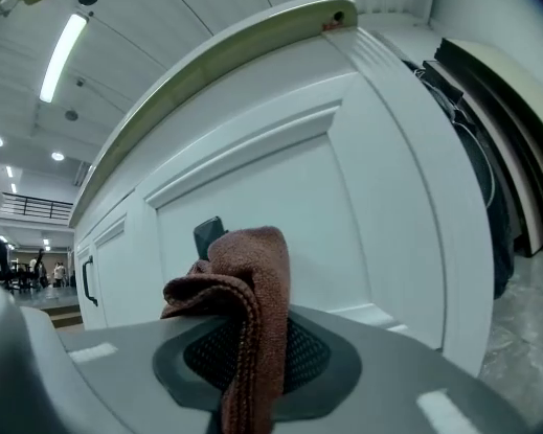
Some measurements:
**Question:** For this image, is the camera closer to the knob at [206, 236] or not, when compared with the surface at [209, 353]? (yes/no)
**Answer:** no

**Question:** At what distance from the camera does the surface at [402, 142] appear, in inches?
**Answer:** 3.4

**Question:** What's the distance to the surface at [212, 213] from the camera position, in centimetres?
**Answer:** 13.8

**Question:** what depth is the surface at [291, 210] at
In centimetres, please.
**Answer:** 11.4

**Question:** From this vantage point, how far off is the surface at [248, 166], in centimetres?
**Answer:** 13.0

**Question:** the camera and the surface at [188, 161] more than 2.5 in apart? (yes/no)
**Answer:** yes

